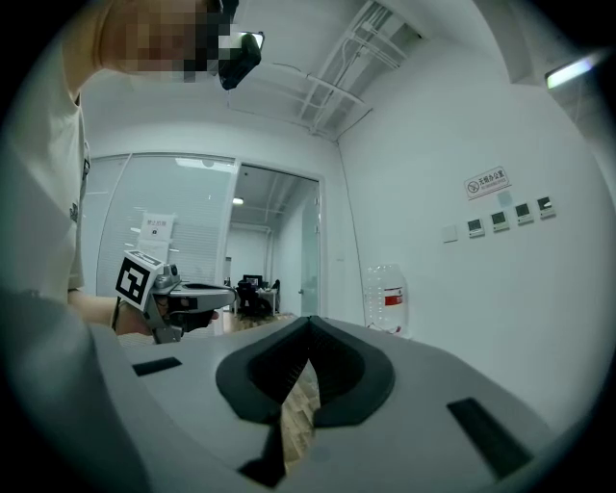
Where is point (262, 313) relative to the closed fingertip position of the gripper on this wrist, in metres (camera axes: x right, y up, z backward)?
(-1.346, -1.903, -3.773)

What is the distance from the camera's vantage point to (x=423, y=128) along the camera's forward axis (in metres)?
0.733

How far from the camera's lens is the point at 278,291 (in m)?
4.262

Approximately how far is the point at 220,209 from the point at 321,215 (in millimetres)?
994

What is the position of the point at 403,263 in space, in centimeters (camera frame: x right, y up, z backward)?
(67.0, -12.4, -92.1)

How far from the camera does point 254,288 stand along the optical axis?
353.9cm

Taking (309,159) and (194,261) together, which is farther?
(309,159)

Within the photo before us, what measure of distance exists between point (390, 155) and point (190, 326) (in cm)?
154.8

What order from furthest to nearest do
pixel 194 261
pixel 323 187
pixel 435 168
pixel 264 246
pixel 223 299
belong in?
pixel 264 246
pixel 323 187
pixel 194 261
pixel 435 168
pixel 223 299

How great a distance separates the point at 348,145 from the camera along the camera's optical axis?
1582 millimetres

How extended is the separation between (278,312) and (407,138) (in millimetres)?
4593

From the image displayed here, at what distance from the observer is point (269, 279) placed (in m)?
4.504

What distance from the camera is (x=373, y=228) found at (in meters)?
1.203

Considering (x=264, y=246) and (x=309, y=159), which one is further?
(x=264, y=246)

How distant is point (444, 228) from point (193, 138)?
236.1cm

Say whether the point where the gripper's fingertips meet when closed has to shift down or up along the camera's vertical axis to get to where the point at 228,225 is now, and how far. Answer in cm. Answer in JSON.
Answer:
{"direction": "up", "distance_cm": 22.6}

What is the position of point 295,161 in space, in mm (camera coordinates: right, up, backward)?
(-163, 979, -1540)

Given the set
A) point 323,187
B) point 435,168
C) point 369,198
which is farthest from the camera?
point 323,187

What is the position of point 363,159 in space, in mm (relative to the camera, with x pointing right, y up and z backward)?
(571, 911, -1349)

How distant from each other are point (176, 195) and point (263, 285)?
374.6cm

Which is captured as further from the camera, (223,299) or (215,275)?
(215,275)

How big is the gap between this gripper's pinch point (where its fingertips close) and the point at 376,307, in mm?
923

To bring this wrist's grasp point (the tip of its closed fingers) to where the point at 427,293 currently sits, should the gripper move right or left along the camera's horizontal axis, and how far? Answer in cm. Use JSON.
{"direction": "right", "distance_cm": 74.4}

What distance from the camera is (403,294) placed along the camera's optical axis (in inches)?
33.09

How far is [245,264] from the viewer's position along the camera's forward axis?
4.319 meters

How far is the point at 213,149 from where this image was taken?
3.903ft

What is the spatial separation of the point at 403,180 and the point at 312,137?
144.5cm
